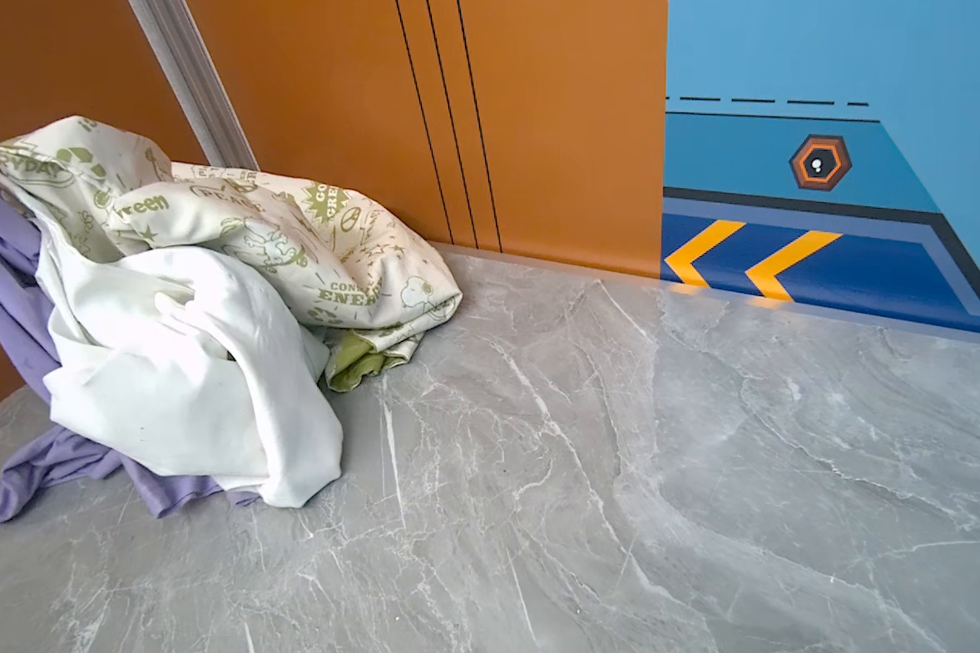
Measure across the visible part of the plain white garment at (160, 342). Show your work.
True size ≈ 13.8 cm
Edge pixels: (122, 451), (194, 247)
Size in the image = √((194 − 122)² + (451 − 247)²) = 216 px
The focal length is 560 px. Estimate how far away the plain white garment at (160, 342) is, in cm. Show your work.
Distance = focal length × true size / size in the image = 560 × 13.8 / 216 = 35.8 cm
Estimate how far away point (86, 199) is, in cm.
38.8
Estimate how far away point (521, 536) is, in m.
0.387
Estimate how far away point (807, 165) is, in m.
0.478
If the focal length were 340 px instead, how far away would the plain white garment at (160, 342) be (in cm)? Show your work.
Distance = focal length × true size / size in the image = 340 × 13.8 / 216 = 21.7 cm
